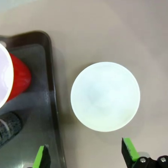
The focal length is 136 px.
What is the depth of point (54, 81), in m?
0.24
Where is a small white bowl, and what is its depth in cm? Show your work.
Location: (105, 96)
Opposite edges: (105, 62), (105, 131)
Apparent span = 131 - 62 = 69 px
Real span ≈ 11.8 cm
Distance from the camera = focal length × real span / apparent span = 136 × 11.8 / 69 = 23.3 cm
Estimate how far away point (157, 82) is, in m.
0.26
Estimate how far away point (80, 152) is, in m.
0.26
